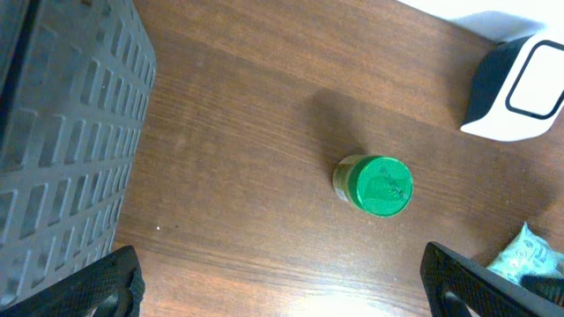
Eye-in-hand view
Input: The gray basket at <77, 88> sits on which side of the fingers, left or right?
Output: left
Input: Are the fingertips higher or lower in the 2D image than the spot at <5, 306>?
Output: higher
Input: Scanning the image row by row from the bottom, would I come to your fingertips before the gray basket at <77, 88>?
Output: yes
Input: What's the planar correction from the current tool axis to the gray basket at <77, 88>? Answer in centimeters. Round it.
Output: left: 12, up: 4
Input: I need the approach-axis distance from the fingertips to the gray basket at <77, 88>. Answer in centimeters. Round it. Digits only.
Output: 9
